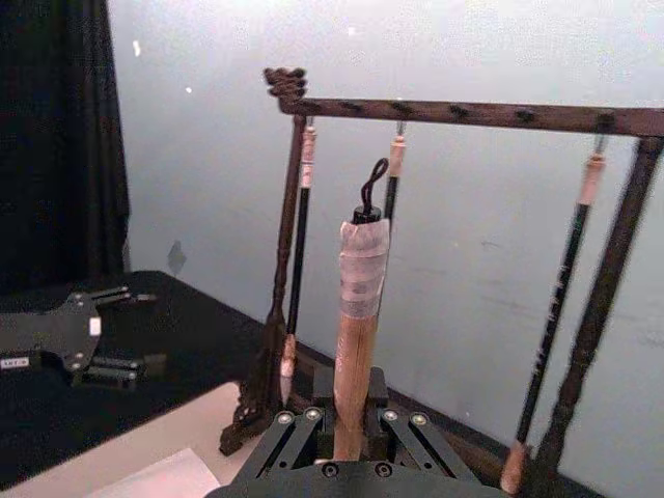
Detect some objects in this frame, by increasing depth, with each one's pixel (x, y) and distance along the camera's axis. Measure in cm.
dark wooden brush rack: [259, 402]; 42.2 cm
black curtain: [64, 200]; 87.7 cm

